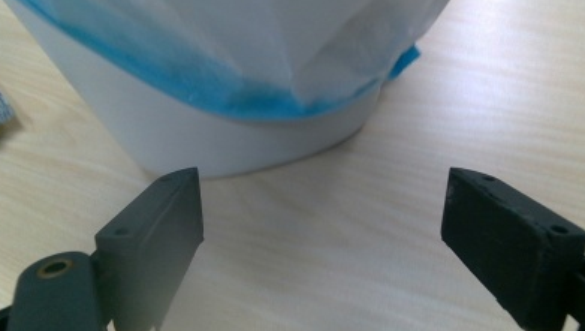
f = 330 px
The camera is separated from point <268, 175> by 0.21 m.
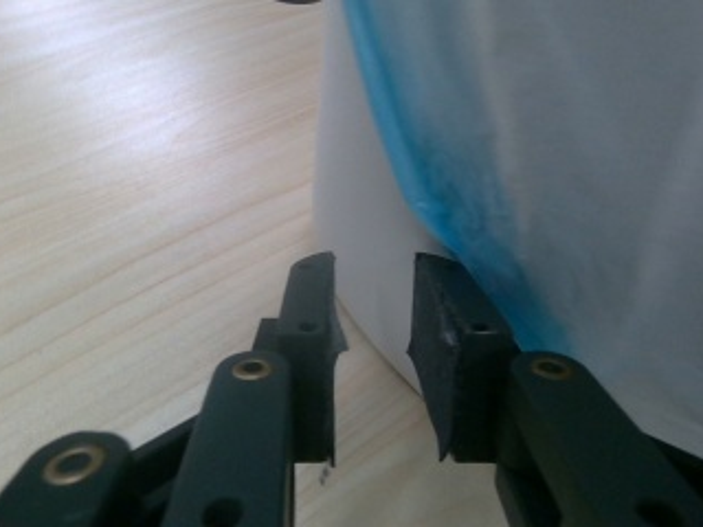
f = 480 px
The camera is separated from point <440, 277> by 0.09 m.
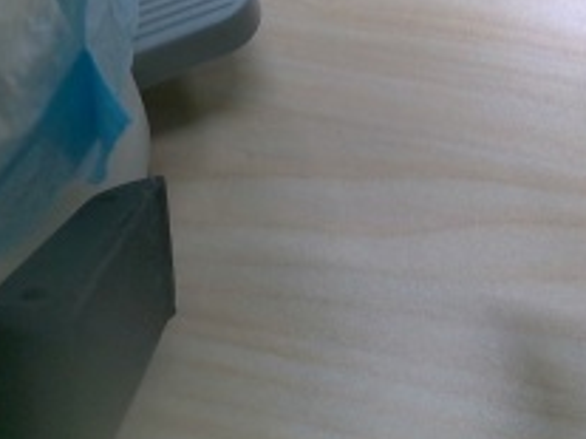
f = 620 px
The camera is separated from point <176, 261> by 0.14 m.
